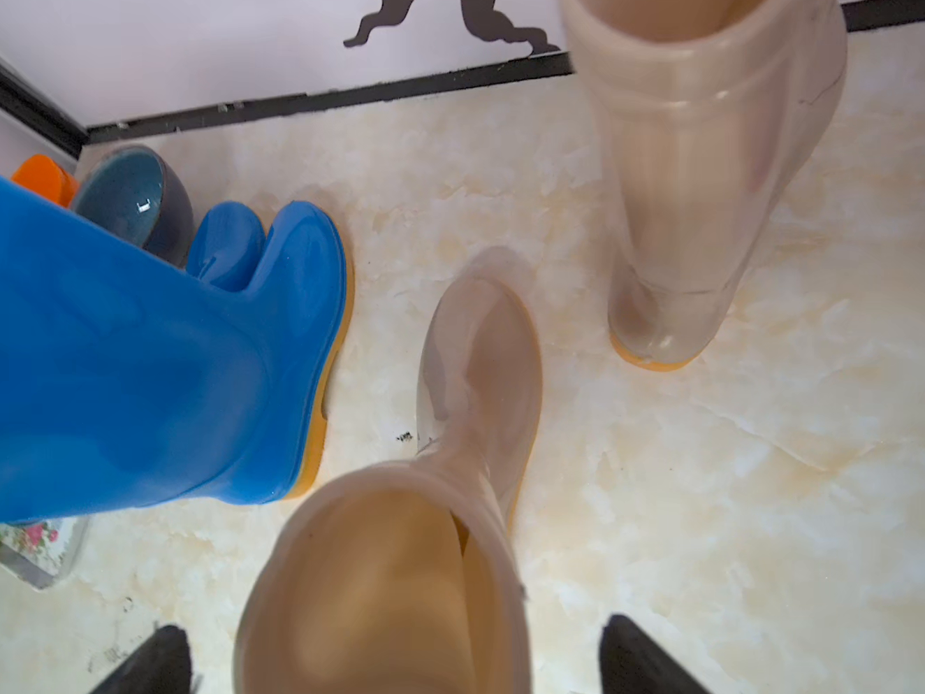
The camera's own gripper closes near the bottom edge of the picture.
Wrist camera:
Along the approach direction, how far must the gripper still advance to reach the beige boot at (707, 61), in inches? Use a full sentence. The gripper's remaining advance to be level with the beige boot at (707, 61) is 1.2 in.
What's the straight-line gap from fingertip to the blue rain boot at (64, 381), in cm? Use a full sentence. The distance from the fingertips to the blue rain boot at (64, 381) is 17.5 cm.
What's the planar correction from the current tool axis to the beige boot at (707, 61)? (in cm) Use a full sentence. Aligning the claw with the beige boot at (707, 61) in the gripper frame takes 5.2 cm right and 9.7 cm up.
